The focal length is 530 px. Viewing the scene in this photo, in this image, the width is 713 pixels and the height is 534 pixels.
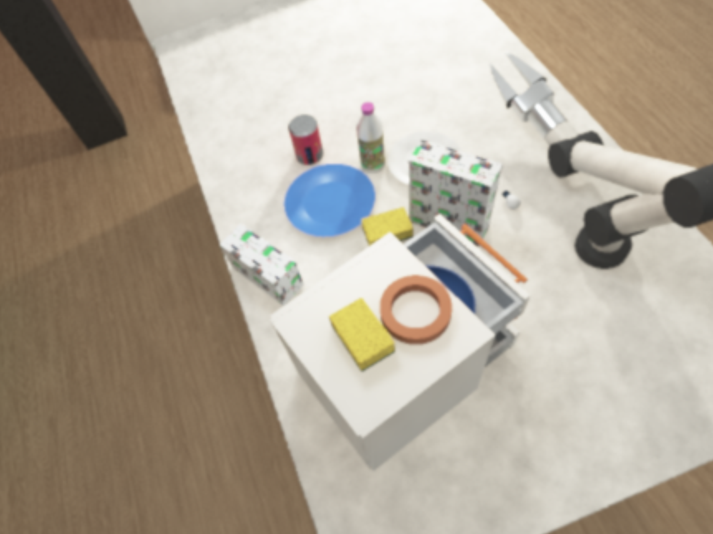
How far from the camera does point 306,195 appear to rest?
4.342 feet

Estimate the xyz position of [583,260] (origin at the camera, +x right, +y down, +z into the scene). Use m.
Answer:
(0.478, -0.013, 1.154)

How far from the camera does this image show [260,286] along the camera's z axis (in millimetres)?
1184

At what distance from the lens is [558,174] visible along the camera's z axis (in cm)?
124.3

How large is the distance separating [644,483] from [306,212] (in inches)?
34.66

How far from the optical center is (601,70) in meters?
2.396

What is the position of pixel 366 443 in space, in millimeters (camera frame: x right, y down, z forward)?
(14, 267, 792)

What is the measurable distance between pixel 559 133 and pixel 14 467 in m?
1.929

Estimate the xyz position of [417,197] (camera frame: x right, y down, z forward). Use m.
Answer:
(0.131, -0.149, 1.166)

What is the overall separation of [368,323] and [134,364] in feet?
4.430

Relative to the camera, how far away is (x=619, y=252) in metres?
1.126

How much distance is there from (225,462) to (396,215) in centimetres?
99.0

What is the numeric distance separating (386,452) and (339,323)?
0.272 m

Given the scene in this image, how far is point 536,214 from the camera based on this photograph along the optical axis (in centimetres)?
123.6

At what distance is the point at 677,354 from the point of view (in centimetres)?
103.8

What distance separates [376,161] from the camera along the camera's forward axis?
51.56 inches

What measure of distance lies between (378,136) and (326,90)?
0.364 meters

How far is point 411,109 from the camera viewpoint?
144.9 cm
